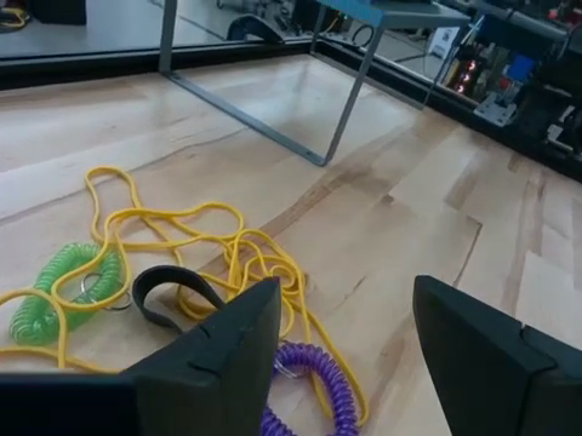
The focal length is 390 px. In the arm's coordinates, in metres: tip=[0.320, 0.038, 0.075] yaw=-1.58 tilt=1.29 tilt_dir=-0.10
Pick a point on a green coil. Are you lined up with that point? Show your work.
Green coil: pixel (35, 320)
Going straight down, the gripper lands at: (271, 434)
Gap right in the picture: about -0.105 m
Gap up in the picture: about 0.028 m
Picture right, in the arm's axes = (cos(yaw), sin(yaw)) = (cos(-1.58), sin(-1.58)) = (-0.009, -1.000)
Picture up, in the arm's axes = (-sin(yaw), cos(yaw)) = (1.000, -0.009)
Move = gap right * picture right + gap up * picture up = -0.105 * (-0.009, -1.000) + 0.028 * (1.000, -0.009) = (0.029, 0.105) m
Target = tip + move = (0.320, 0.038) + (0.029, 0.105) = (0.349, 0.143) m
Length of the move = sqrt(0.029^2 + 0.105^2) = 0.109 m
Lined up (within 0.02 m)? 0.109 >= 0.02, so no
